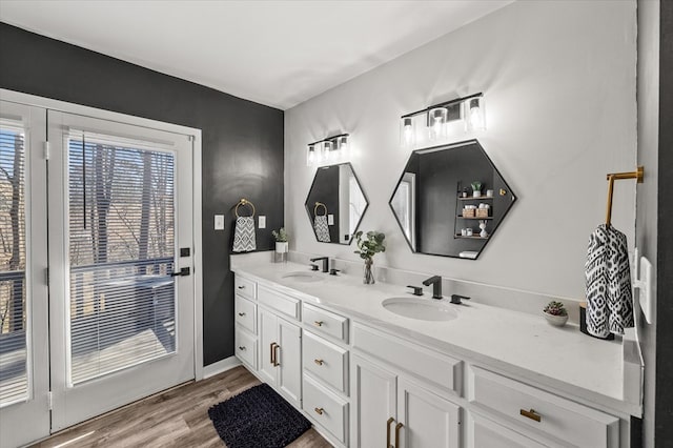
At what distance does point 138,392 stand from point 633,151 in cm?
325

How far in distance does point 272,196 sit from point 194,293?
3.75 feet

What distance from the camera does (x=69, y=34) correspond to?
6.01ft

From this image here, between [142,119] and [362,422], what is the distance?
8.10ft

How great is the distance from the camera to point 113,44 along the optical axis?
6.37 ft

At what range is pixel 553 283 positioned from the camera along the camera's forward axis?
1.43 meters

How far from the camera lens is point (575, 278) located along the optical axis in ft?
4.47

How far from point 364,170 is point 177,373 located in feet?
7.21

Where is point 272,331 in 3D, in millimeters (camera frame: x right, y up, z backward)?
(-464, -786, -2166)

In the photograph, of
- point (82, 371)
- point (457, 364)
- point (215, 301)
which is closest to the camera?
point (457, 364)

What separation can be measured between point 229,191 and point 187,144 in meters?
0.51

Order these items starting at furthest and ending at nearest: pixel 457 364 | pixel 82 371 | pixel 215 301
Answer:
1. pixel 215 301
2. pixel 82 371
3. pixel 457 364

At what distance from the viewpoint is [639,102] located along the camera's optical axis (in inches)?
40.1

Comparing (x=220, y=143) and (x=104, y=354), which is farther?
(x=220, y=143)

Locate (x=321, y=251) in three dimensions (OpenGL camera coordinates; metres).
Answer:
(-0.14, -0.25, -2.68)

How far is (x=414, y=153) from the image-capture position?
1.96 metres

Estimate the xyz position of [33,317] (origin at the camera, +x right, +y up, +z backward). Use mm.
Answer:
(-1830, -562, -1792)

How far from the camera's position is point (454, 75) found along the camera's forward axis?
176 centimetres

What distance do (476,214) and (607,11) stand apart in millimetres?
1015

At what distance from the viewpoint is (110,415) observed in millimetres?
2059

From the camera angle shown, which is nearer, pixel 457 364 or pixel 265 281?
pixel 457 364

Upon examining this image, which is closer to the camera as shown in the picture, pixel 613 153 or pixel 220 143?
pixel 613 153

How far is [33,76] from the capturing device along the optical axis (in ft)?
5.90
